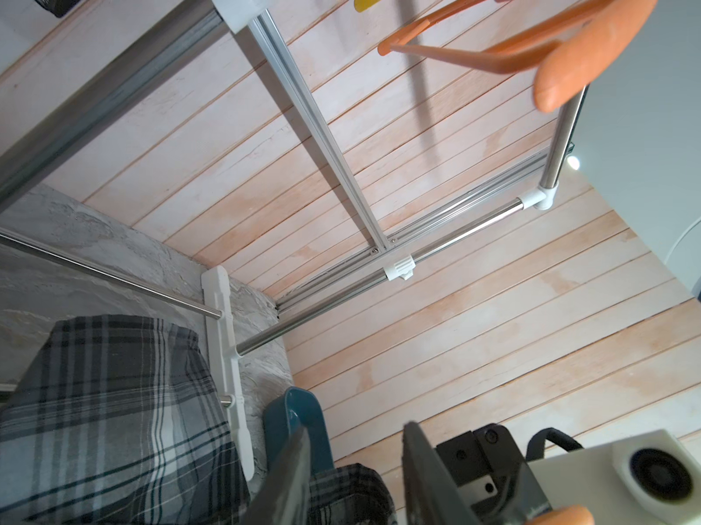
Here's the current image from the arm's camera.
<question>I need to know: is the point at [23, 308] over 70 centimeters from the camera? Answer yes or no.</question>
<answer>no</answer>
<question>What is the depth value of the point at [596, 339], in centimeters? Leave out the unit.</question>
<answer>63.4</answer>
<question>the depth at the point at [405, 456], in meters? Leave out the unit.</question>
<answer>0.082</answer>
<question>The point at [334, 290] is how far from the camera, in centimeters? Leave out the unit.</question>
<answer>87.1</answer>
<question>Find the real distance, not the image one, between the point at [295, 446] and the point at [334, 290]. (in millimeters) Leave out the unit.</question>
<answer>795</answer>
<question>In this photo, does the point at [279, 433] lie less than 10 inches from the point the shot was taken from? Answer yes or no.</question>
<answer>no</answer>
